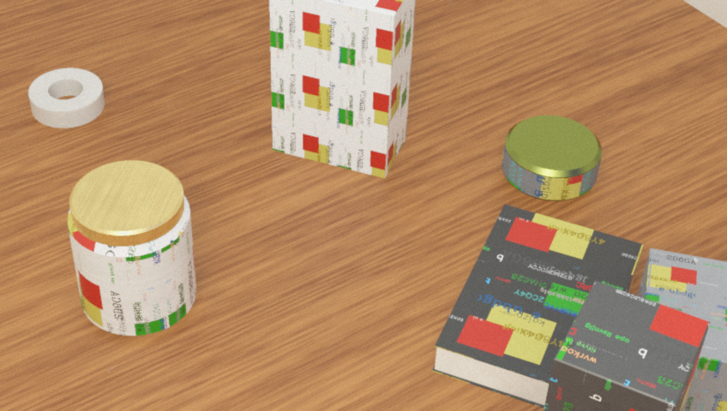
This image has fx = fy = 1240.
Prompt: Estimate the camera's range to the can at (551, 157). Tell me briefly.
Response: Approximately 42.2 in.

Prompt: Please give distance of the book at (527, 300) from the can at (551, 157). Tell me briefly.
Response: Roughly 6.7 in in a straight line.

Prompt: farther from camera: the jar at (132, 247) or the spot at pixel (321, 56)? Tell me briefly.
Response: Looks like the spot at pixel (321, 56).

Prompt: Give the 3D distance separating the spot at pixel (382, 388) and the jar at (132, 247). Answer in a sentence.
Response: It's about 8.3 in.

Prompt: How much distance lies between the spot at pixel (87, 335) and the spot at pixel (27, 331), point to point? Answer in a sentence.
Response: They're about 1.8 in apart.

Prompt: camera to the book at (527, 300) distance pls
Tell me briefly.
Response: About 37.5 in from the camera.

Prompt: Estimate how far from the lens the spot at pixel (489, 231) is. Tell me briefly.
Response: Depth: 41.4 in.

